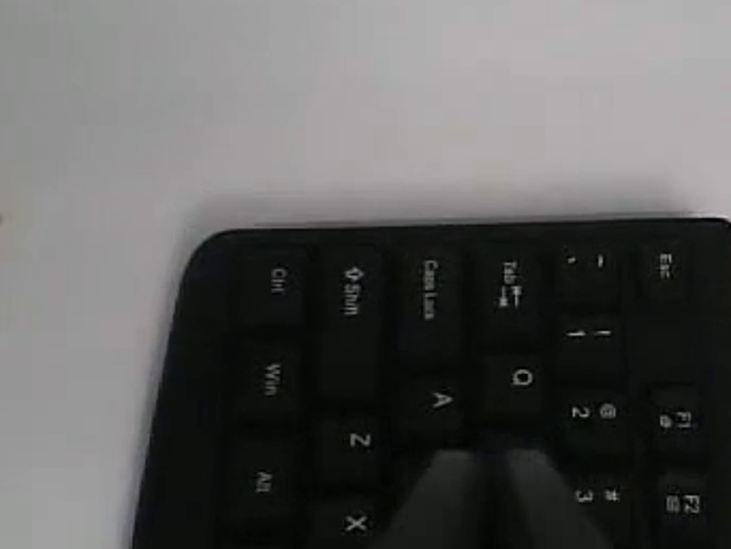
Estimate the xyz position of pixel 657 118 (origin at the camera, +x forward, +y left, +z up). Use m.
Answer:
(0.281, -0.079, 0.043)

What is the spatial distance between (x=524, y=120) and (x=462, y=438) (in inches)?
3.71

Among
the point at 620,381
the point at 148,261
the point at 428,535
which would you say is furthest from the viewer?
the point at 148,261

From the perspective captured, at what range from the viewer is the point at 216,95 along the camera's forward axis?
0.30m

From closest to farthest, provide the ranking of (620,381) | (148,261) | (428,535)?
(428,535)
(620,381)
(148,261)

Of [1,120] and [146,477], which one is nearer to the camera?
[146,477]

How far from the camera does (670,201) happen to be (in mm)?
272

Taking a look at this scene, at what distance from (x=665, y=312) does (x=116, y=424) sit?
0.451ft

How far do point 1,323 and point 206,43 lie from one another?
0.10 m

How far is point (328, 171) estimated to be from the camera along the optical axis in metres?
0.29

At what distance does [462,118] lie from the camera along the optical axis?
28.8 centimetres

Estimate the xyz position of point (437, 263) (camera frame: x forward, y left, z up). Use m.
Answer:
(0.256, -0.017, 0.003)

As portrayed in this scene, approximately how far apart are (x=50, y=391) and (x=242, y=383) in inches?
2.15

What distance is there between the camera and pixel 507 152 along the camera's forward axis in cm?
28.3

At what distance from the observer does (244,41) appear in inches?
12.01

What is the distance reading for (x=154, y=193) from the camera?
0.29 meters

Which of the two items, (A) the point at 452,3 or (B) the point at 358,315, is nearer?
(B) the point at 358,315

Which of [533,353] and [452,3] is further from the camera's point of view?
[452,3]

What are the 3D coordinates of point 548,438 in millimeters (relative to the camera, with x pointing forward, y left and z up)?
(238, -42, -38)

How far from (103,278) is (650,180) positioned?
146mm

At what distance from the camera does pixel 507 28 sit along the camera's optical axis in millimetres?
296

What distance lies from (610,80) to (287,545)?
15.1 centimetres

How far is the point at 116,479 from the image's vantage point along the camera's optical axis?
26.4cm
